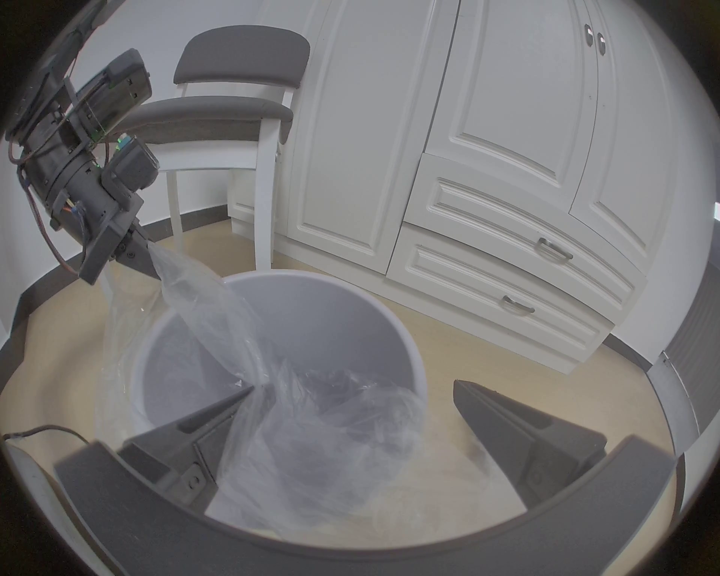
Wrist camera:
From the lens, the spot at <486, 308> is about 509 mm away.
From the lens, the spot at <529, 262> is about 394 mm away.
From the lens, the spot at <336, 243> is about 627 mm away.
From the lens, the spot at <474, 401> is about 69 mm away.
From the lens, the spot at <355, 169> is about 491 mm away.
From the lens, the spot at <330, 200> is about 566 mm away.
